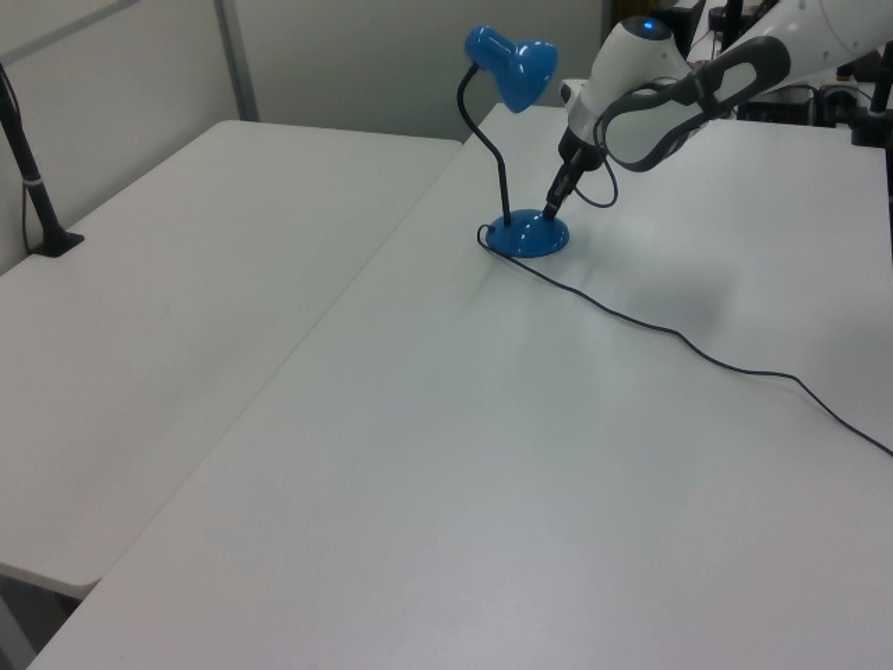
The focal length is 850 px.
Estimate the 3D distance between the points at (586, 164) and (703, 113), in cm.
26.8
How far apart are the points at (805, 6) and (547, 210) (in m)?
0.531
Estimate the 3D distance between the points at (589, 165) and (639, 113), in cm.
21.2
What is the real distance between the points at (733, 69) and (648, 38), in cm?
16.4
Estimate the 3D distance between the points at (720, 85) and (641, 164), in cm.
14.5
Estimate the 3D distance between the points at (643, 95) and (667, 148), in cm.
7.6
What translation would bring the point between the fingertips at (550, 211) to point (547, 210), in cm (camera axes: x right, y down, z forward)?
-0.7, 0.0, -1.8
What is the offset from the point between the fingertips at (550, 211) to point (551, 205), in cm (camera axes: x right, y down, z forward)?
-0.1, -0.5, -2.7
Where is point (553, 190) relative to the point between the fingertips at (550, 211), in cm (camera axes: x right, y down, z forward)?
-0.9, -1.7, -10.7
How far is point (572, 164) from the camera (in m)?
1.294
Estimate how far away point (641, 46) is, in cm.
112.7
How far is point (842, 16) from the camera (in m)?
0.932
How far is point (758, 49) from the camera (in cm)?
97.7
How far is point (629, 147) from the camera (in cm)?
110.3
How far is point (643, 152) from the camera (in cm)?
110.0
